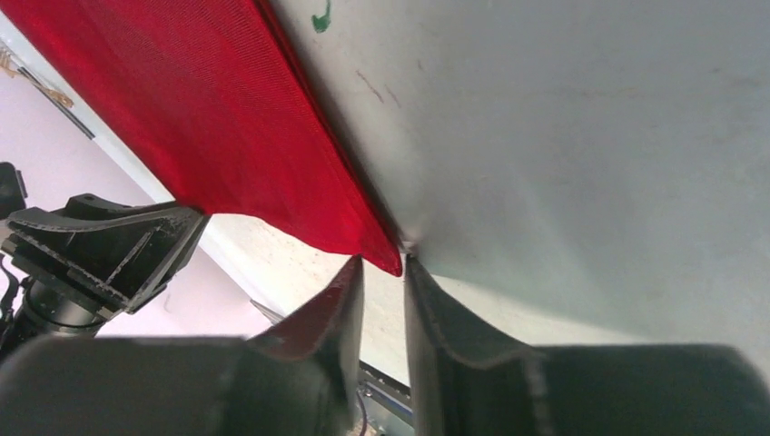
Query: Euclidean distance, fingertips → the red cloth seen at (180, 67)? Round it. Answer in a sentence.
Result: The gap from the gripper tips to the red cloth is around 11 cm.
